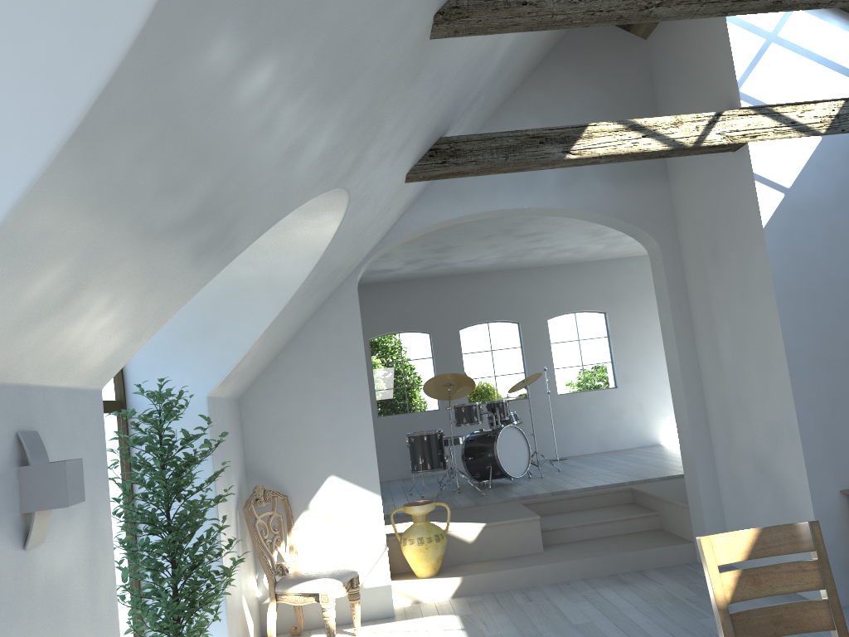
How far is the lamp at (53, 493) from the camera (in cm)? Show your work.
Endpoints: (25, 431), (34, 547)
Actual size ≈ 33.5 cm
Size in the image = sqrt((34 - 25)^2 + (547 - 431)^2) = 116 px
Focal length ≈ 740 px
Distance from the camera = focal length * actual size / size in the image = 740 * 33.5 / 116 = 213.7 cm
